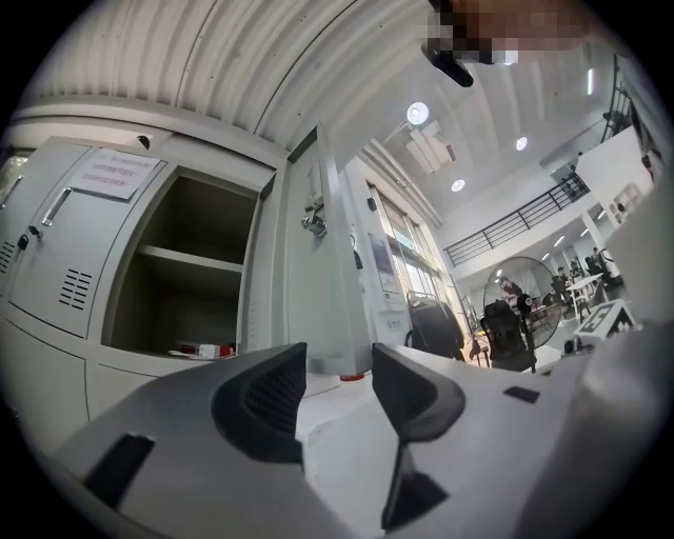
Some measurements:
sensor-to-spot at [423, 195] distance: 4.61 m
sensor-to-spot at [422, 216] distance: 5.24 m
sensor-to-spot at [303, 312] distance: 0.14 m
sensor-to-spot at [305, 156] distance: 0.29 m
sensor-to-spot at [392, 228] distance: 3.21 m
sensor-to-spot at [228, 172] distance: 0.84 m
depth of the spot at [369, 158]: 3.28 m
